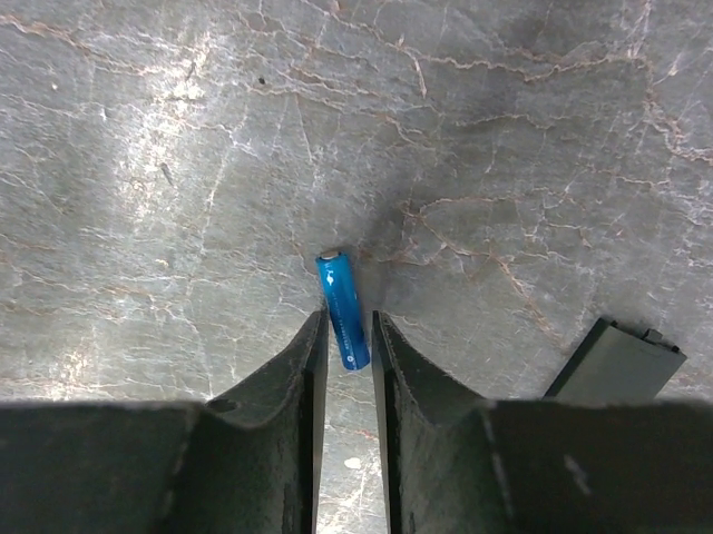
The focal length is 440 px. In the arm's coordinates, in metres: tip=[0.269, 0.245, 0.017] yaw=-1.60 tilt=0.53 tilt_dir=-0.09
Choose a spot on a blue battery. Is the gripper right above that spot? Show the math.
Blue battery: pixel (343, 310)
Spot straight below the gripper: (347, 320)
Error right in the image: about -0.002 m
Error up in the image: about 0.004 m
Image right, in the arm's axes = (cos(yaw), sin(yaw)) = (cos(-1.60), sin(-1.60)) = (-0.029, -1.000)
Image up, in the arm's axes = (-sin(yaw), cos(yaw)) = (1.000, -0.029)
Move = error right * image right + error up * image up = -0.002 * (-0.029, -1.000) + 0.004 * (1.000, -0.029) = (0.004, 0.002) m
New position = tip + move = (0.269, 0.245) + (0.004, 0.002) = (0.273, 0.247) m
Length of the move = sqrt(0.004^2 + 0.002^2) = 0.004 m
Lined up (within 0.02 m)? 0.004 < 0.02, so yes
